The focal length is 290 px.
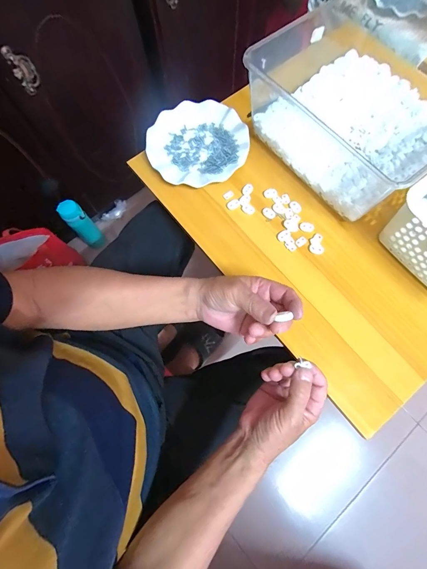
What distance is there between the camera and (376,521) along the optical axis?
2.903 ft

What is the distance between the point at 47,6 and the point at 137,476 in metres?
0.791

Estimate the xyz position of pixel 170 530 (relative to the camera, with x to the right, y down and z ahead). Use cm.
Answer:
(-4.9, 28.0, 32.7)

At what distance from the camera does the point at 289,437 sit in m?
0.325

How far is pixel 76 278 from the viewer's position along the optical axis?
37.1 centimetres

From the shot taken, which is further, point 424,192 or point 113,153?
point 113,153

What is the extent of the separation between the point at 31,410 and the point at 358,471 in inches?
36.14

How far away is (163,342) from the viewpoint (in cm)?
81.2

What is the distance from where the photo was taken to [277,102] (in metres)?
0.525

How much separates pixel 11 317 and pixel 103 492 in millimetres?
208

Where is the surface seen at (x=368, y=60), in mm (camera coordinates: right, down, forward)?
(288, -417, 534)

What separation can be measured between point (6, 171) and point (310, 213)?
777 millimetres

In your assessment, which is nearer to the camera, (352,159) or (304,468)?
(352,159)

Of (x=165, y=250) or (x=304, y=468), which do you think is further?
(x=304, y=468)

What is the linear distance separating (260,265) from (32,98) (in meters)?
0.624

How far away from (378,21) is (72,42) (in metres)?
0.648

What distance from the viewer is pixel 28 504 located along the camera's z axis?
0.207 metres

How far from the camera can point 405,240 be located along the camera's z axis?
0.418 m

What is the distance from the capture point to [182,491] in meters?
0.353

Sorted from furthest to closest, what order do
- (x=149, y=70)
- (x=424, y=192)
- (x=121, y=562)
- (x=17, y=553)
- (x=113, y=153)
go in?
(x=113, y=153) → (x=149, y=70) → (x=424, y=192) → (x=121, y=562) → (x=17, y=553)

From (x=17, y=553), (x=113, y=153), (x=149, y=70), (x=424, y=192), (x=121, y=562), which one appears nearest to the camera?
(x=17, y=553)

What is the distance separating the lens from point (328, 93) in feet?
1.752

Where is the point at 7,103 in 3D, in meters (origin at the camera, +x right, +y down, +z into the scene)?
(-0.436, -0.383, 0.606)
